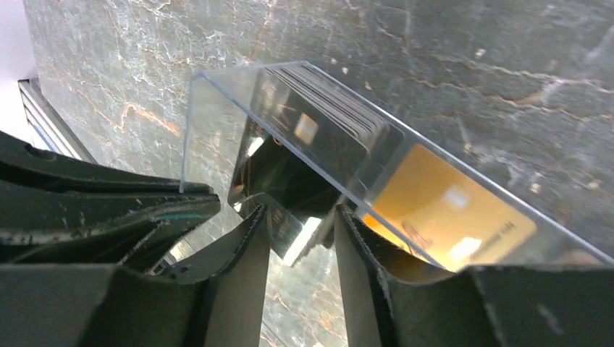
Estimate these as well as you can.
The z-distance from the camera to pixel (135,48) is 24.6 centimeters.
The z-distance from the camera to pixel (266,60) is 16.9 centimeters.
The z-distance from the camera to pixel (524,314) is 3.1 centimeters.
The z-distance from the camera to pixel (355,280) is 9.0 centimeters.
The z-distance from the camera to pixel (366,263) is 7.9 centimeters.
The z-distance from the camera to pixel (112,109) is 31.3 centimeters.
